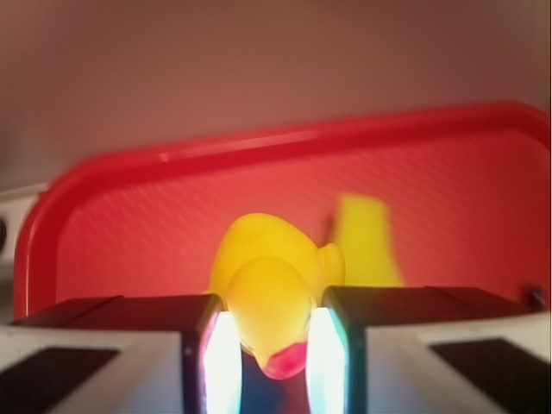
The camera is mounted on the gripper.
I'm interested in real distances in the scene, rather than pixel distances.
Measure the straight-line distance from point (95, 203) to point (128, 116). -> About 6.4 cm.
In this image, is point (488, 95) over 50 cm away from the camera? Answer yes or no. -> No.
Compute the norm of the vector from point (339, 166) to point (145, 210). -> About 13.6 cm, straight-line.
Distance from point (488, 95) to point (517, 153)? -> I get 5.3 cm.
